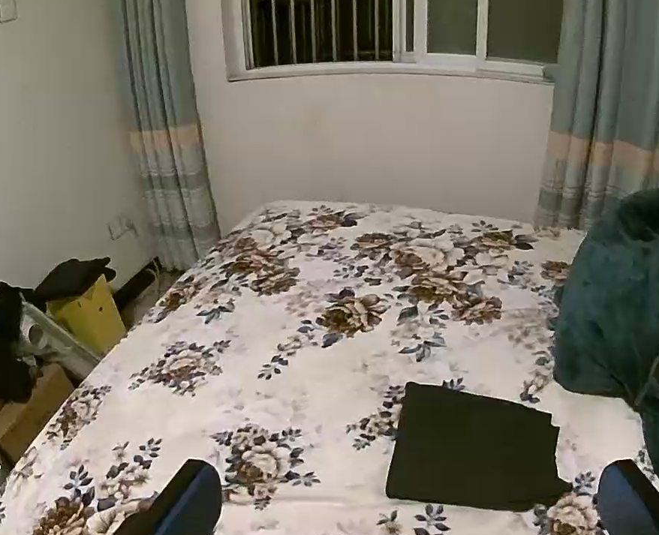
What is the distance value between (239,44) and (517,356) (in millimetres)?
1750

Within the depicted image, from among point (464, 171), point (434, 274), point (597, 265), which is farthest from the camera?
point (464, 171)

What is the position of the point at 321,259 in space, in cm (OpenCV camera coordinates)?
(-2.4, -2.5, 139.8)

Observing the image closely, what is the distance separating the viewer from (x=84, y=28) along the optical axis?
66.69 inches

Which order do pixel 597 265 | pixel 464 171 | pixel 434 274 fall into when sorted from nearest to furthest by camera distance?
1. pixel 597 265
2. pixel 434 274
3. pixel 464 171

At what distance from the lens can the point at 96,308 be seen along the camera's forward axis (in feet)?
5.47

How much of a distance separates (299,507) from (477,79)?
1505mm

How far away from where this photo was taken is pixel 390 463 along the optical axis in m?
0.75

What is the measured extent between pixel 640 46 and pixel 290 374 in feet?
4.82

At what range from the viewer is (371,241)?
146.7 cm

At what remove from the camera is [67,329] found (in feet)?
5.32

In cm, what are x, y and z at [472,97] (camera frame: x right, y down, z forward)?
(50.4, -64.6, 158.6)

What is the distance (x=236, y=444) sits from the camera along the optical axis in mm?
819

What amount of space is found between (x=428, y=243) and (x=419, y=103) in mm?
614

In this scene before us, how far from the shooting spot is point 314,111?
1853 mm

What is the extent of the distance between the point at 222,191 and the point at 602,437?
1.94m

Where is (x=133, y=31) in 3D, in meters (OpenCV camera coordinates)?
(-0.909, -1.066, 1.757)

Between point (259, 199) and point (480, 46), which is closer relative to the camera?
point (480, 46)

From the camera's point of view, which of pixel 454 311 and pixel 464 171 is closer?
pixel 454 311

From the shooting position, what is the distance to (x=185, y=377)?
99.9 cm

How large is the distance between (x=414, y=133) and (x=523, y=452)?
1318mm

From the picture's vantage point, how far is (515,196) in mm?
1684

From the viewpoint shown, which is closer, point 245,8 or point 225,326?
point 225,326
